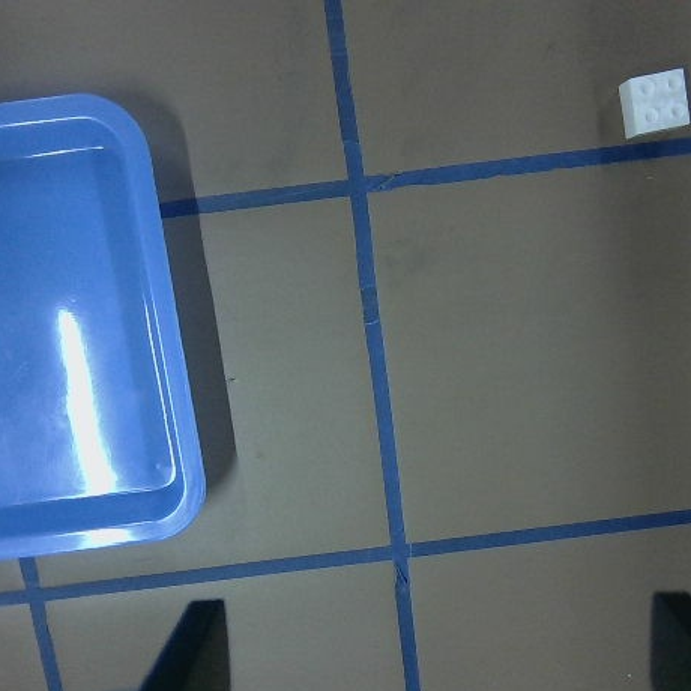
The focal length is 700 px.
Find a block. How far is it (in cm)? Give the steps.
Location: (655, 105)
Edges: (623, 110), (687, 96)
Apparent size = √((687 − 623)² + (110 − 96)²) = 66 px
True size ≈ 3.6 cm
Depth = focal length × true size ÷ apparent size = 700 × 3.6 ÷ 66 = 38.2 cm
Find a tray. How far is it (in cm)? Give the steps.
Location: (47, 427)
Edges: (4, 104), (55, 551)
Apparent size = √((55 − 4)² + (551 − 104)²) = 450 px
True size ≈ 26.4 cm
Depth = focal length × true size ÷ apparent size = 700 × 26.4 ÷ 450 = 41.1 cm
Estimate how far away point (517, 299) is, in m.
0.441
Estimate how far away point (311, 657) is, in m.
0.481
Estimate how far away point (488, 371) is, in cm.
44.9
